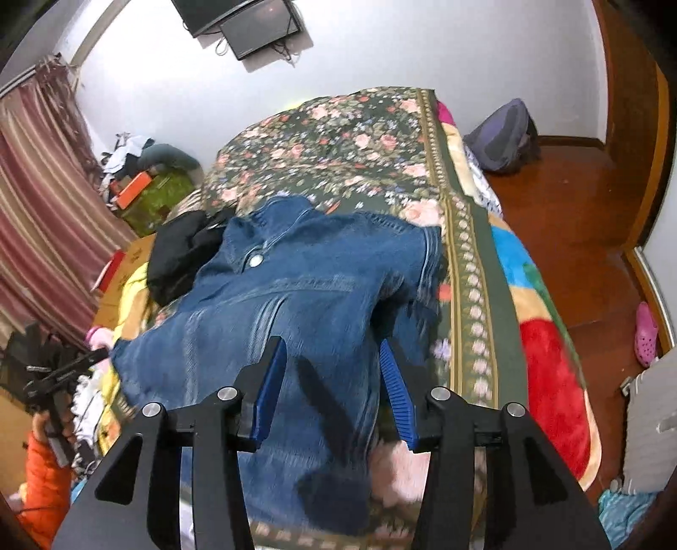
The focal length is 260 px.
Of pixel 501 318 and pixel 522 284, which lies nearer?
pixel 501 318

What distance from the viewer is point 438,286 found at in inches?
8.70

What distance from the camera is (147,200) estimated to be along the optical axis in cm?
134.3

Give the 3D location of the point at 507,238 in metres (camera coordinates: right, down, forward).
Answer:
(0.225, -0.052, 0.273)

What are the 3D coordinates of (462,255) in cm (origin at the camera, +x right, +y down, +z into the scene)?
(14.1, -2.6, 25.3)

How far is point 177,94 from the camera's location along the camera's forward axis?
1169 millimetres

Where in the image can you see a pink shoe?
(645, 334)

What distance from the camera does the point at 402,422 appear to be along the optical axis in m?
0.072

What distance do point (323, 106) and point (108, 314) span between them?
1.051 metres

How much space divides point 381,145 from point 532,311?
569 mm

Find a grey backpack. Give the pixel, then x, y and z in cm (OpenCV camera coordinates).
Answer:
(499, 136), at (85.1, -72.1, 95.2)

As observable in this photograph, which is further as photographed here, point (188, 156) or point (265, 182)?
point (188, 156)

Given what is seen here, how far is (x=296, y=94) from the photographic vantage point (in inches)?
48.22

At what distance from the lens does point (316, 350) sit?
0.455ft

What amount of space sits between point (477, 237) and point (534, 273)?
0.086 metres

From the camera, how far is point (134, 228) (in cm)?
153.5

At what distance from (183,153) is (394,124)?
5.110 ft

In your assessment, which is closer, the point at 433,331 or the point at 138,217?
the point at 433,331

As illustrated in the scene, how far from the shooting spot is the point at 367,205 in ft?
1.049
